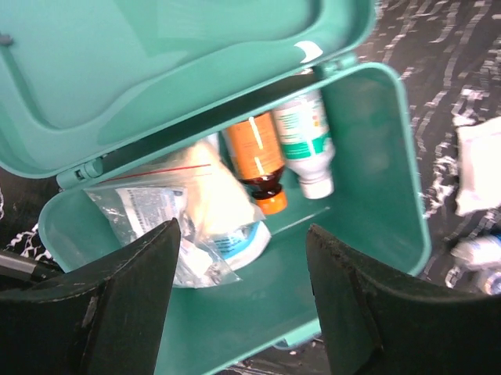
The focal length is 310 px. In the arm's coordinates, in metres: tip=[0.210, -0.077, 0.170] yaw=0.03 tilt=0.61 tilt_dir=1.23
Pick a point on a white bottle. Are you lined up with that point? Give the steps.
White bottle: pixel (303, 130)
Where the gripper would land if it went straight down: (214, 179)
Gap right in the picture ≈ 0.076 m
Gap up in the picture ≈ 0.033 m
Picture right, in the arm's axes = (cos(yaw), sin(yaw)) = (cos(0.03), sin(0.03)) = (1.000, 0.030)
Picture up, in the arm's axes = (-sin(yaw), cos(yaw)) = (-0.030, 1.000)
Move = gap right × picture right + gap up × picture up = 0.076 × (1.000, 0.030) + 0.033 × (-0.030, 1.000) = (0.075, 0.035) m
Target = tip + move = (0.210, -0.077) + (0.075, 0.035) = (0.285, -0.042) m
Length of the move = √(0.075² + 0.035²) = 0.083 m
Lined up (within 0.02 m)? 0.083 ≥ 0.02, so no
